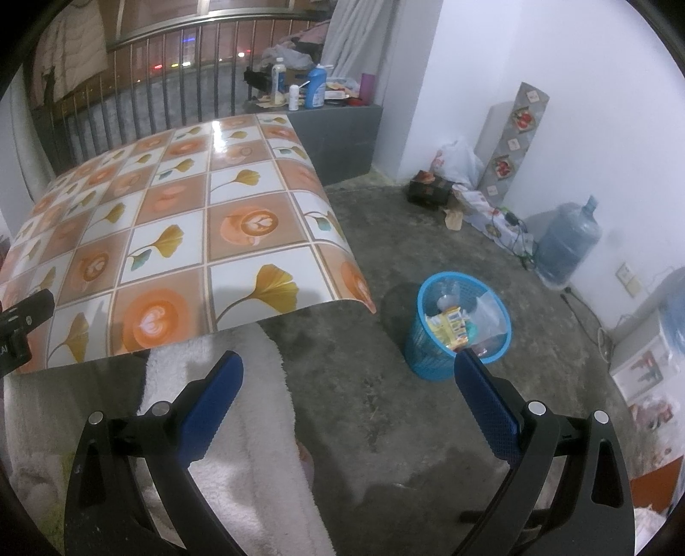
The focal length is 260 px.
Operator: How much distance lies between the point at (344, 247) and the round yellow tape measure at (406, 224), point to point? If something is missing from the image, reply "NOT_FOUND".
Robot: NOT_FOUND
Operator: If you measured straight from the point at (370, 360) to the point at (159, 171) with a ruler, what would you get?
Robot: roughly 66 cm
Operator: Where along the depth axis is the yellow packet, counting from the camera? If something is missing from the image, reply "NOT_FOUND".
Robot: roughly 57 cm
